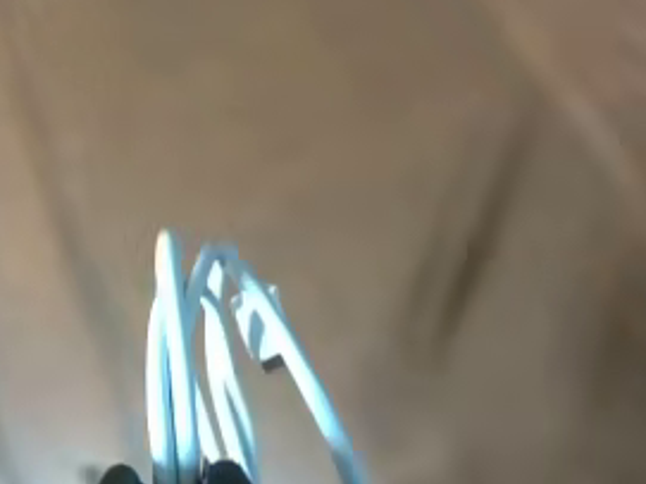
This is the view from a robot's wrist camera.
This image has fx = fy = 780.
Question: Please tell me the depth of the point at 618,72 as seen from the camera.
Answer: 11.8 inches

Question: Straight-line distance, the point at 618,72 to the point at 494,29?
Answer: 1.8 inches

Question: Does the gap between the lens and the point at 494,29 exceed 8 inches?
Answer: Yes

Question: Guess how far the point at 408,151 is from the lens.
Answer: 11.8 inches

